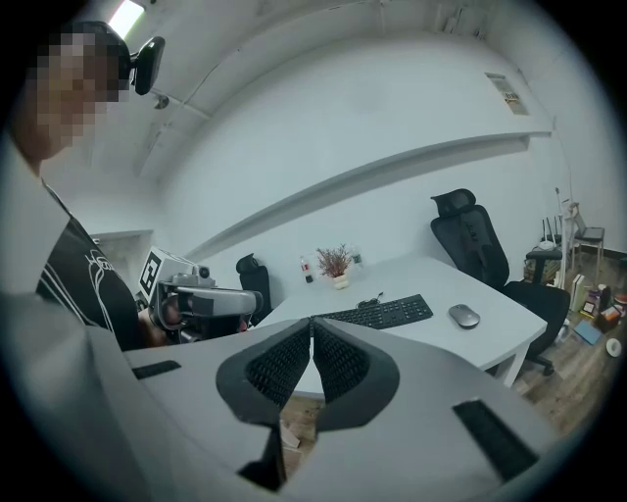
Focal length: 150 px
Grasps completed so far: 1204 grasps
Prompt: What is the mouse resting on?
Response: The mouse is on the white desk.

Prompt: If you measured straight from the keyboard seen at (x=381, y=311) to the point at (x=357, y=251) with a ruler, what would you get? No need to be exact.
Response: 29in.

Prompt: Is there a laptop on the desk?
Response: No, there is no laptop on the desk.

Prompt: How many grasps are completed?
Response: 1204 grasps

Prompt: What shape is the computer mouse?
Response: Rounded oval

